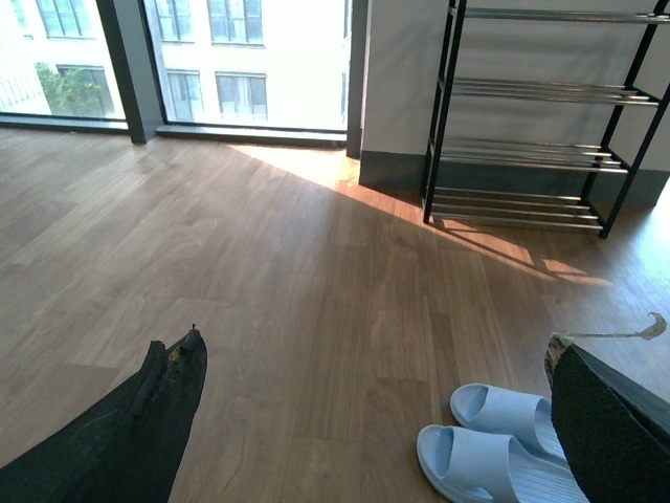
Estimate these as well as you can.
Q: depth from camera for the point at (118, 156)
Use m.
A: roughly 1.59 m
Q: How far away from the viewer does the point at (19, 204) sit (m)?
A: roughly 1.25 m
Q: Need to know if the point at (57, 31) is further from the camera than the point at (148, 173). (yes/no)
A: yes
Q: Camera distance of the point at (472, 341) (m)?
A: roughly 0.79 m
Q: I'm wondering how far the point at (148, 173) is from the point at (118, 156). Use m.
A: roughly 0.25 m
